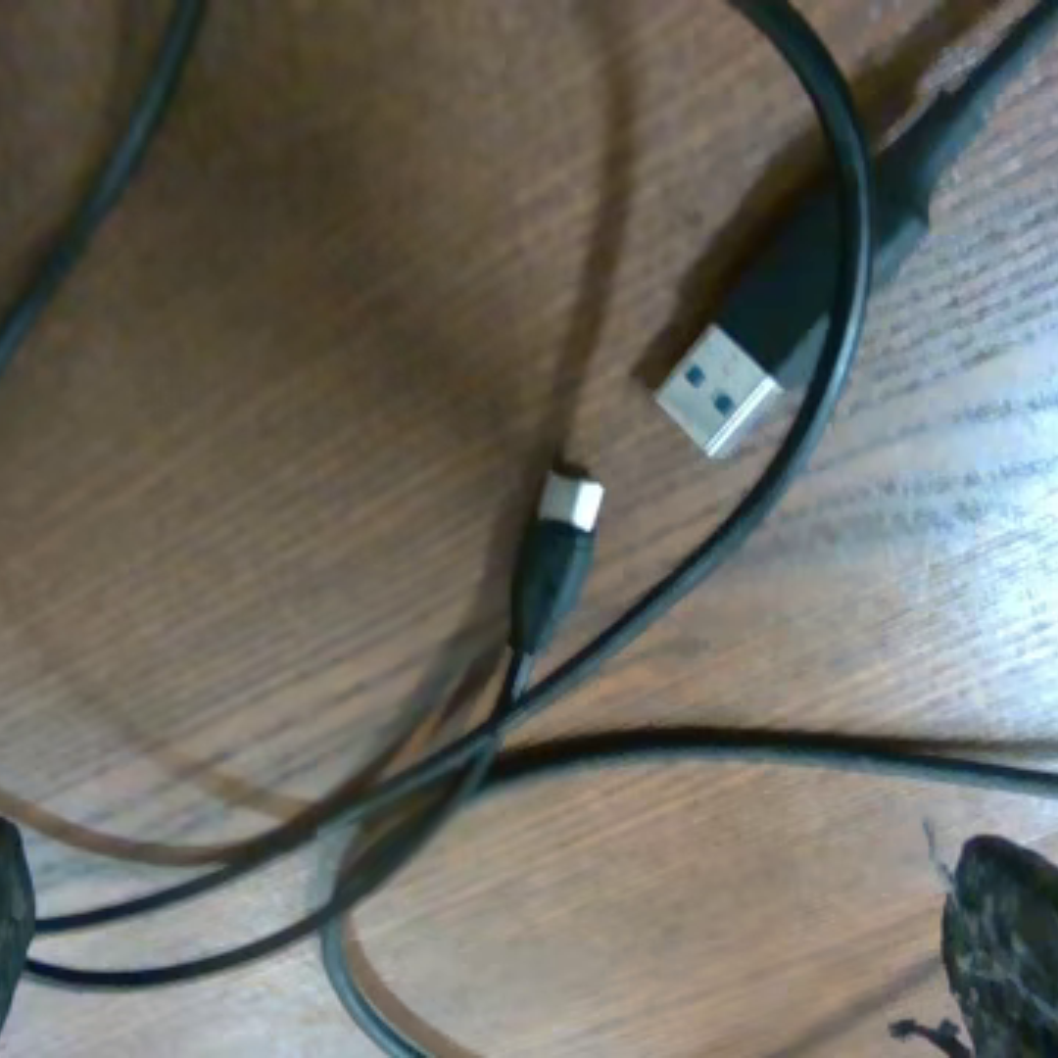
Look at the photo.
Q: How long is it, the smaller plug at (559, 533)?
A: 0.029 meters
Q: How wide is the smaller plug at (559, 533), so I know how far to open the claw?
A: 0.011 meters
